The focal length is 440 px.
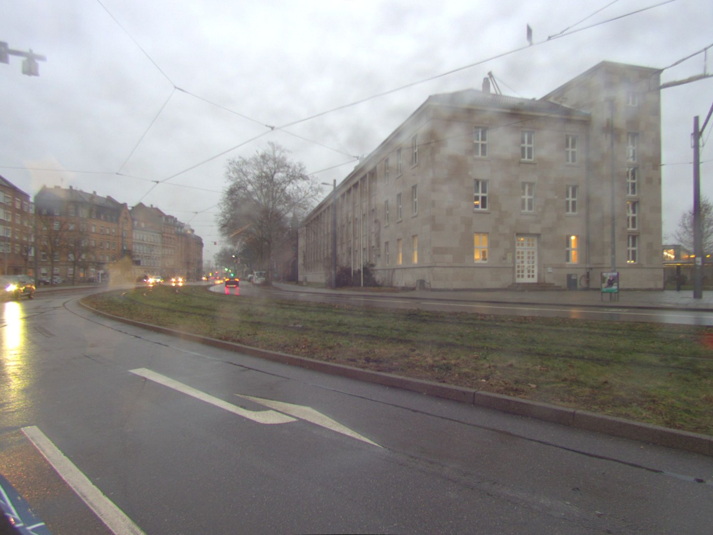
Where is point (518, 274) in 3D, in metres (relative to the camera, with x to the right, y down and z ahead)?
(11.28, 0.46, 30.95)

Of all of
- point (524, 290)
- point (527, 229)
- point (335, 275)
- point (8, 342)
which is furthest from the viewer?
point (335, 275)

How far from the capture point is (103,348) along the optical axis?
28.9 feet

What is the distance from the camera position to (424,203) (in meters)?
30.3

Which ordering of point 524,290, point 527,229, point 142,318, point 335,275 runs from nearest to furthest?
1. point 142,318
2. point 524,290
3. point 527,229
4. point 335,275

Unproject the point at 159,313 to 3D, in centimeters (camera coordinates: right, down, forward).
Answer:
(-723, 166, 1627)

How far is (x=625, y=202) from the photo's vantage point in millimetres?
31119

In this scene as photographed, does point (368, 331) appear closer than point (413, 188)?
Yes

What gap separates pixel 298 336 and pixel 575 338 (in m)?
5.93

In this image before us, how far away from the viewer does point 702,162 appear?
22.2m

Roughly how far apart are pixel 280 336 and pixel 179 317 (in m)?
6.47

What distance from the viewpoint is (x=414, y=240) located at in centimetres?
3249

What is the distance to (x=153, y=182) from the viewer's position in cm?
2080

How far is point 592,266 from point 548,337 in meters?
25.2

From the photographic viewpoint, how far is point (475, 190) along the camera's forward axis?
100ft

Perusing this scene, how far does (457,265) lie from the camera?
29376 mm

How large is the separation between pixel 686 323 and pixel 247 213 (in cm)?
4553

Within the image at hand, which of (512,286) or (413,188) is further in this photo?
(413,188)

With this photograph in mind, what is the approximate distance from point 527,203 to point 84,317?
27233 mm

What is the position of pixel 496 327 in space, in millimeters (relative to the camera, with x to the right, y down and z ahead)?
(3660, 1507, 11655)

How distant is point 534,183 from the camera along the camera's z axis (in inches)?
1227

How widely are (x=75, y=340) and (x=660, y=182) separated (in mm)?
36387

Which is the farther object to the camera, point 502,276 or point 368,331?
point 502,276
